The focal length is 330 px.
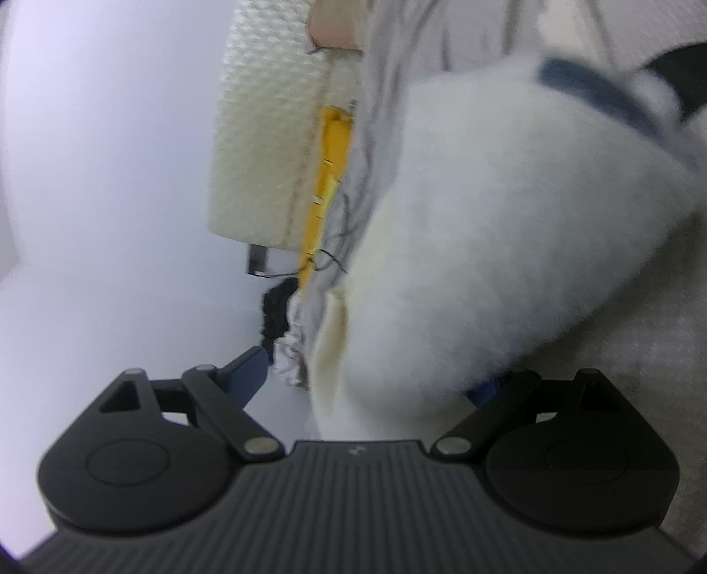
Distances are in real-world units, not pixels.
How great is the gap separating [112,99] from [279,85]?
0.772 metres

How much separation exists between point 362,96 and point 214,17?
77.6 cm

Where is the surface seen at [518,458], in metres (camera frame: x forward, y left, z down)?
(0.050, -0.030, 0.035)

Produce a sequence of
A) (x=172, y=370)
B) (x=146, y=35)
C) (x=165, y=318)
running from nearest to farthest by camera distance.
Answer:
(x=146, y=35) → (x=172, y=370) → (x=165, y=318)

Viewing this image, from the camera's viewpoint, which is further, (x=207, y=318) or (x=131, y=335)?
(x=207, y=318)

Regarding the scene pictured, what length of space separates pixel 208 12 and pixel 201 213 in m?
0.875

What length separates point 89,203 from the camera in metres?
1.178

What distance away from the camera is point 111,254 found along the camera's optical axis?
53.61 inches

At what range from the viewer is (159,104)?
100.6 cm

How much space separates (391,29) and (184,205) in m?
1.149

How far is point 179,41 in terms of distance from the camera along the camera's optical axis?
2.839 feet

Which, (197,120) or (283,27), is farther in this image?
(197,120)

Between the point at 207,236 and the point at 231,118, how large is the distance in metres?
0.587

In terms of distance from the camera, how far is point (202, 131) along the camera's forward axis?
1109mm

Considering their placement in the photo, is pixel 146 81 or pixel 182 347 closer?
pixel 146 81

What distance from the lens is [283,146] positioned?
3.651ft

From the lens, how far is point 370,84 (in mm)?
640

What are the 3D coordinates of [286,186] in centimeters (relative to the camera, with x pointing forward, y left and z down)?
(120.8, 28.5, -33.9)

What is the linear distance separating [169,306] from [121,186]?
2.251ft

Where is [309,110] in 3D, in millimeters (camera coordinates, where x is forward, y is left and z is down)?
(1037, 178, -576)

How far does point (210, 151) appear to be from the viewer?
1165 mm

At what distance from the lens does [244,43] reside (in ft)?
2.870

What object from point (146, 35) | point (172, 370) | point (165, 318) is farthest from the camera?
point (165, 318)
